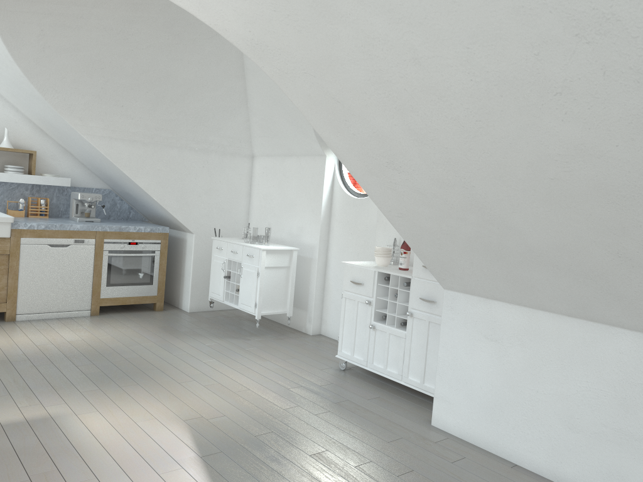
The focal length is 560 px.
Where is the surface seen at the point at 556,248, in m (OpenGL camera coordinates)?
(1.07, -0.11, -2.52)

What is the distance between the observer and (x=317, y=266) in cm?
579

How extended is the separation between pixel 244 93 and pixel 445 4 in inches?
166

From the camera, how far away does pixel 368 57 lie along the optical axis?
7.05 feet

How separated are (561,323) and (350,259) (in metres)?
2.76

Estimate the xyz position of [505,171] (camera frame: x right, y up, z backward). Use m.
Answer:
(0.75, 0.21, -2.27)

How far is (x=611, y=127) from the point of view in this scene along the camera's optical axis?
1.78 meters

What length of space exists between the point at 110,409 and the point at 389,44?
2.82 m

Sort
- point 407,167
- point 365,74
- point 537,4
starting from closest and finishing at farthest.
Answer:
point 537,4, point 365,74, point 407,167

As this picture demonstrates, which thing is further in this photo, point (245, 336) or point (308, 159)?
point (308, 159)

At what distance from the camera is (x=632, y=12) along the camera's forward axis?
4.70 ft

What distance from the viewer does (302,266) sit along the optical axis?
5.97 meters

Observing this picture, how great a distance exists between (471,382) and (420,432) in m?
0.46

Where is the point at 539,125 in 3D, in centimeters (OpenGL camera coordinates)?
(76, 34, -195)

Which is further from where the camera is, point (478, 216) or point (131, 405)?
point (131, 405)

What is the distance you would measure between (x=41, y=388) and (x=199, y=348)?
1.48m

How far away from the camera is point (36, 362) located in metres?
4.27

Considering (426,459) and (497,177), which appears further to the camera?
(426,459)

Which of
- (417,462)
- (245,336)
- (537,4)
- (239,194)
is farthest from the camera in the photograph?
(239,194)

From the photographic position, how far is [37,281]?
217 inches

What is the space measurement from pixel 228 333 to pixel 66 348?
152cm

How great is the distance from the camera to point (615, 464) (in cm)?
279

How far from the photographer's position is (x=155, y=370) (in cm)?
430
